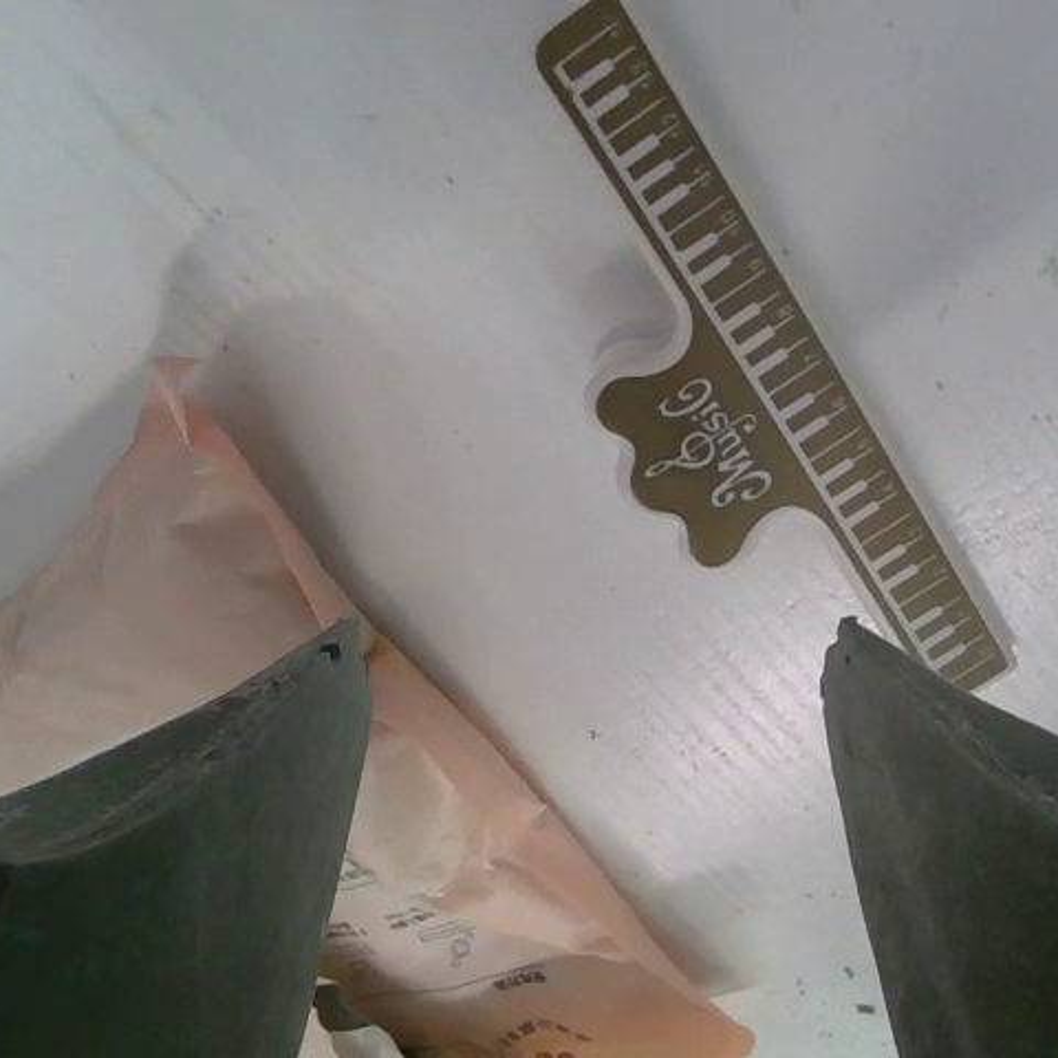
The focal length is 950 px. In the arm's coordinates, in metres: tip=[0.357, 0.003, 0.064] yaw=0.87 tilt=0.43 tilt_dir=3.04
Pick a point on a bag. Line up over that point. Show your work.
Bag: at (168, 622)
Spot straight below the gripper: (646, 524)
Error right in the picture ≈ -0.097 m
Error up in the picture ≈ -0.027 m
Picture right, in the arm's axes = (cos(yaw), sin(yaw)) = (cos(0.87), sin(0.87)) = (0.645, 0.764)
Picture up, in the arm's axes = (-sin(yaw), cos(yaw)) = (-0.764, 0.645)
Move = error right * picture right + error up * picture up = -0.097 * (0.645, 0.764) + (-0.027) * (-0.764, 0.645) = (-0.042, -0.092) m
Target = tip + move = (0.357, 0.003) + (-0.042, -0.092) = (0.315, -0.089) m
Length of the move = sqrt((-0.042)^2 + (-0.092)^2) = 0.101 m
Lined up to begin with (within 0.02 m)? 0.101 >= 0.02, so no
